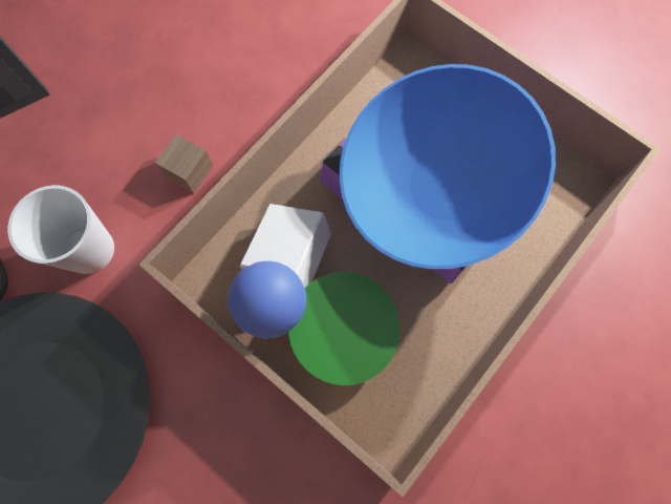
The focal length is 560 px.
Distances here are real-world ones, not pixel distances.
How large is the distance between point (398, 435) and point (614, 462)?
20.4 centimetres

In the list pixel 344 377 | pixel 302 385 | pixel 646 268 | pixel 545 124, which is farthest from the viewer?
pixel 646 268

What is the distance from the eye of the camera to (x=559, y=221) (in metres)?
0.589

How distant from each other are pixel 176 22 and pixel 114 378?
411 mm

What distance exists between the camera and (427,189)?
0.535 metres

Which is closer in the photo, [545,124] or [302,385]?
[545,124]

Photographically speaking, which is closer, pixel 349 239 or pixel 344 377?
pixel 344 377

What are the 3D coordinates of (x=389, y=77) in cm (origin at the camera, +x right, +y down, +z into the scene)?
(6.1, -19.9, 63.6)

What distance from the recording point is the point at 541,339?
55.8 centimetres

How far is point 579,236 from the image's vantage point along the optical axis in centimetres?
54.6

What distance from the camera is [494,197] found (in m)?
0.513

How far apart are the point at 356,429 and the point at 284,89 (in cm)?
37.6

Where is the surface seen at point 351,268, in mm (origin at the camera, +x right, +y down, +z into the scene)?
(17, 17, 575)

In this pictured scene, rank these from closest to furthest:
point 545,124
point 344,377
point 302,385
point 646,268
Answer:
point 545,124 → point 344,377 → point 302,385 → point 646,268

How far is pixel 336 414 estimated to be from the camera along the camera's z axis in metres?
0.535

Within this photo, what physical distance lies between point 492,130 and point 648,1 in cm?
33.3

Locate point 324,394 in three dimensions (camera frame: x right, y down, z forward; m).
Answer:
(-0.011, 0.137, 0.540)

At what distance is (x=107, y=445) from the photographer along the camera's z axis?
52.0cm

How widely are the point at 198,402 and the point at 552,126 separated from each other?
466 mm

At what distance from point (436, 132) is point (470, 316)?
18.5 cm

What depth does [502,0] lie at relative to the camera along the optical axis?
26.34 inches

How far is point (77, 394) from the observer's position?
538mm
